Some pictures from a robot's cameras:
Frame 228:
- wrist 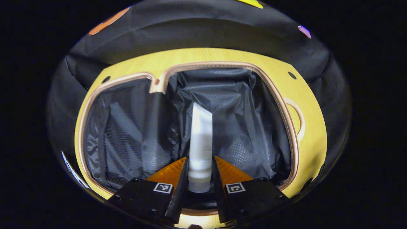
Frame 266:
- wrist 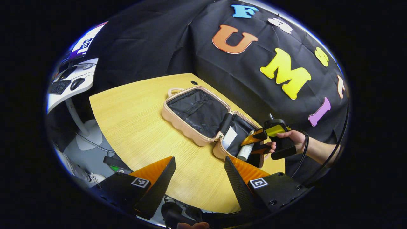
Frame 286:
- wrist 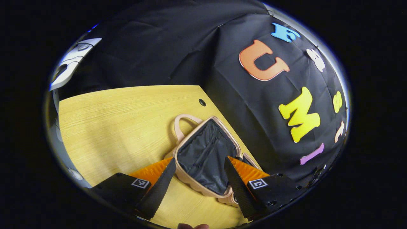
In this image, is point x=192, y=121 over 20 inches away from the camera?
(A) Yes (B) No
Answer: B
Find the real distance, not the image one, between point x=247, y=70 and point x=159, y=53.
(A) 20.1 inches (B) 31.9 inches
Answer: A
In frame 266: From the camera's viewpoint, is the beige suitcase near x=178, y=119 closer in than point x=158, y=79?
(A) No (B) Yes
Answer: B
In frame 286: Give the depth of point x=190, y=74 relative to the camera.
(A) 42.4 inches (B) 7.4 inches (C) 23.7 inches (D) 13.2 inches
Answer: C
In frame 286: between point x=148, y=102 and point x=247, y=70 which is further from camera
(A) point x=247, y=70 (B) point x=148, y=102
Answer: A
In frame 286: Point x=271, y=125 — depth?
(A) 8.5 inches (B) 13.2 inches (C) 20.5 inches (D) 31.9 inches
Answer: C
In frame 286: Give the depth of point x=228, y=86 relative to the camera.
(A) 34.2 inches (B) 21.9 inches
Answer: B
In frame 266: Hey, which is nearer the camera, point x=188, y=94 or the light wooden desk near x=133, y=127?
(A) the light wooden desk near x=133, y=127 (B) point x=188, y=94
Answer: A
